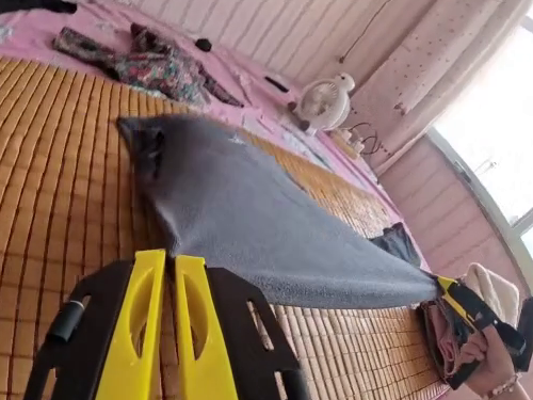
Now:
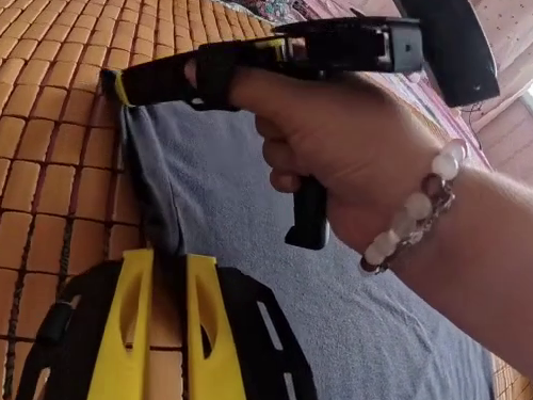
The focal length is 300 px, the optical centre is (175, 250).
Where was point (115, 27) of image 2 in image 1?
[73, 116]
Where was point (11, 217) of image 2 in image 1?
[23, 213]
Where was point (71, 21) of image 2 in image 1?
[47, 111]
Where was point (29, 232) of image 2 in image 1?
[32, 220]
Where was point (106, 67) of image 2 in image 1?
[67, 144]
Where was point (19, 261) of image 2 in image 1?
[28, 231]
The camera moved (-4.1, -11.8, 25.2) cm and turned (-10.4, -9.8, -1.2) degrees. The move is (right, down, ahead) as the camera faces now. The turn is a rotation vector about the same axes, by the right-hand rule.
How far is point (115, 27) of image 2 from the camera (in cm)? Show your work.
Same point in image 1: (73, 116)
Lens distortion: too large to triangulate
Depth by eye ≈ 33.7 cm
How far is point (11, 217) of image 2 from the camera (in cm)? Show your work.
Same point in image 1: (23, 213)
Lens distortion: too large to triangulate
Depth by eye ≈ 19.7 cm
